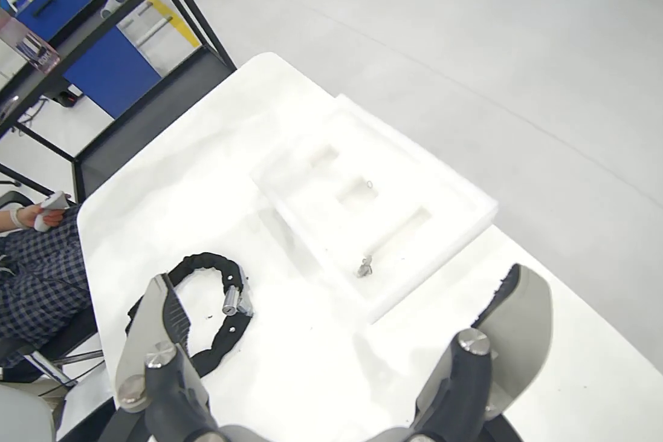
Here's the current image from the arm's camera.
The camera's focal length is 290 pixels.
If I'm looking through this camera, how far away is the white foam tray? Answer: 37.1 cm.
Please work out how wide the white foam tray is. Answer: 19.8 cm.
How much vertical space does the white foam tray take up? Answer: 4.1 cm.
